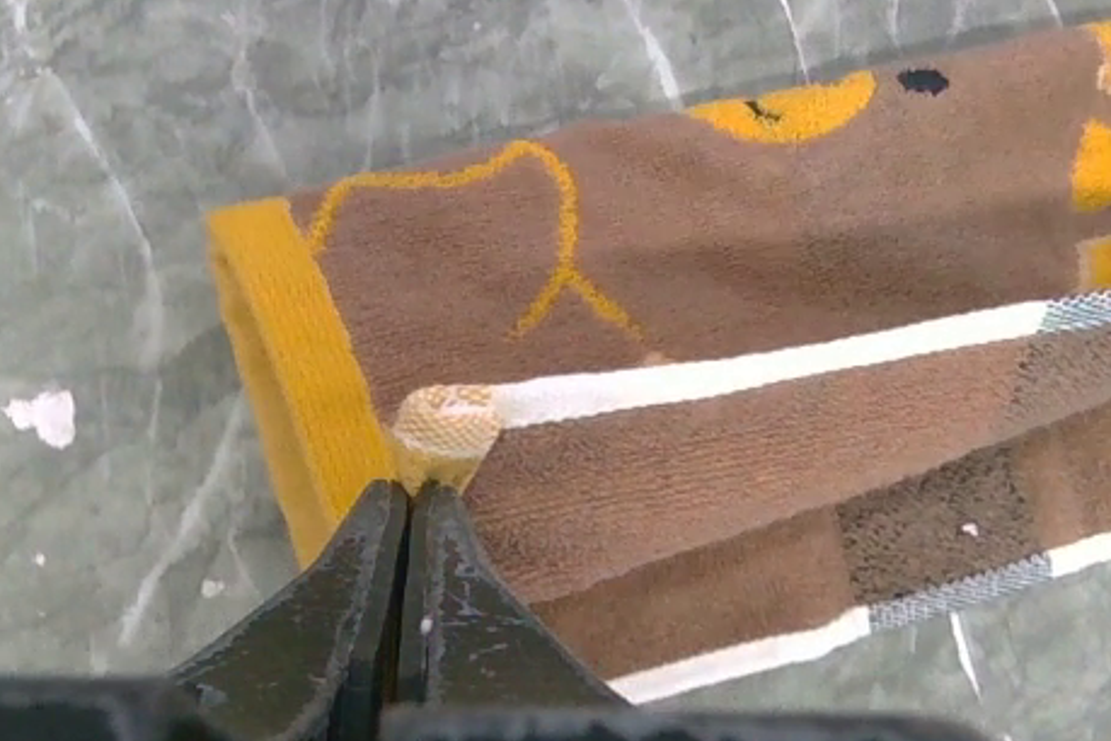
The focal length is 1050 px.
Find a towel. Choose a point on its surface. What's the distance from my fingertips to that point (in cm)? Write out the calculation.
Where the fingertips would meet: pixel (416, 510), depth ≈ 14.9 cm
Towel: pixel (1092, 221), depth ≈ 25.0 cm
Ahead = object depth - fingertip depth = 25.0 - 14.9 = 10.1 cm
Right of the fingertips ≈ 15.9 cm
Down from the fingertips ≈ -5.7 cm
Distance = √(ahead² + right² + down²) = √(10.1² + 15.9² + (-5.7)²) = 19.7 cm
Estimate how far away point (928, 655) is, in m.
0.231
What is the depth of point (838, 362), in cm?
17.2
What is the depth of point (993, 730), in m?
0.231
